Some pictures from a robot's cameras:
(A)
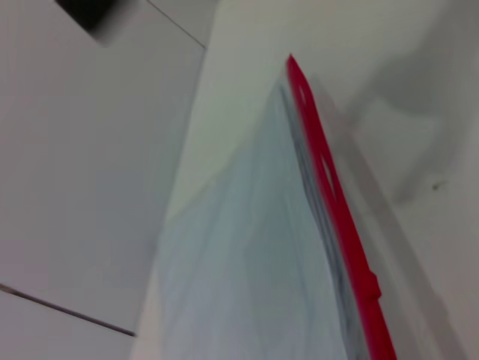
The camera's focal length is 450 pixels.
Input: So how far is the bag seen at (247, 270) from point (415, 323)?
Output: 13.8 centimetres
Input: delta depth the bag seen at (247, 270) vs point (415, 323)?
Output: 12.0 centimetres
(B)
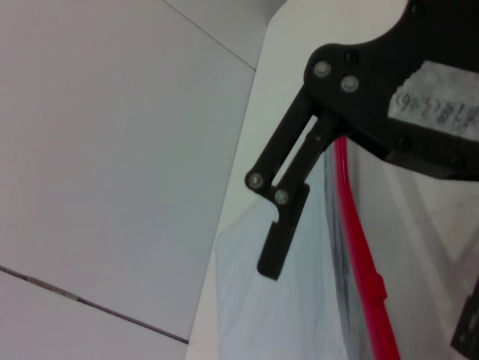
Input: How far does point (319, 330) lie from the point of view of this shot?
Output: 27.6 centimetres
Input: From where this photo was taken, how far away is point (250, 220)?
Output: 42.7 centimetres
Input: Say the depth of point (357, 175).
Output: 31.8 centimetres
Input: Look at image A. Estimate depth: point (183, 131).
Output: 52.4 centimetres
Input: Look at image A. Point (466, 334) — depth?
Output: 17.7 centimetres
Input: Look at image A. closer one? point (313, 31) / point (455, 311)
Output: Point (455, 311)
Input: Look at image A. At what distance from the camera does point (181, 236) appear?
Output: 42.2 centimetres
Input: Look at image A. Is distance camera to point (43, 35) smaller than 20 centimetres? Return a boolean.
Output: False
